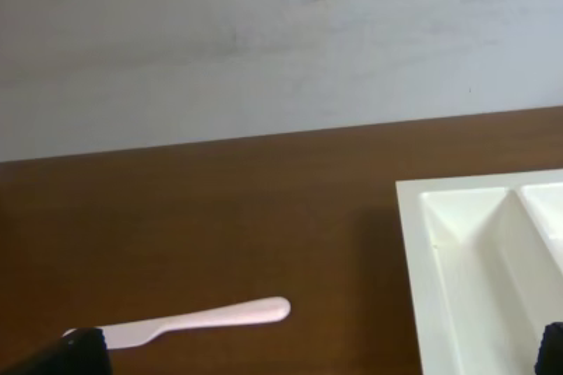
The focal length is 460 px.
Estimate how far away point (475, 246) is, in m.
0.37
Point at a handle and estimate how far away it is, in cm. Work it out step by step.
Location: (261, 311)
Opposite edges: (162, 328), (290, 306)
Size in pixels = sqrt((290 - 162)**2 + (328 - 306)**2) = 130 px
True size ~ 9.4 cm
Depth = focal length * true size / size in pixels = 460 * 9.4 / 130 = 33.3 cm
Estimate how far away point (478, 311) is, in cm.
31.2
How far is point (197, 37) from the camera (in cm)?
55.4
